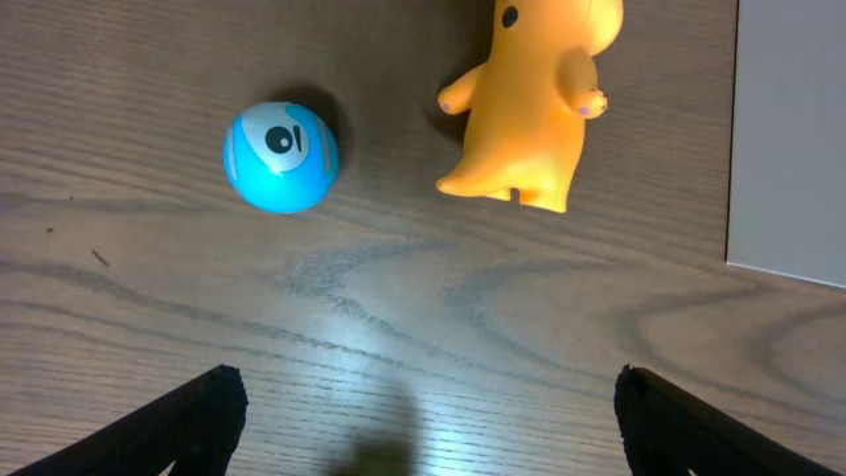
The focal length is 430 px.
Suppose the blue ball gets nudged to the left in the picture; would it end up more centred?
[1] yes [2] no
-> [2] no
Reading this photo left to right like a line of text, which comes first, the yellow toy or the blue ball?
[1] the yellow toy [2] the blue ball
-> [2] the blue ball
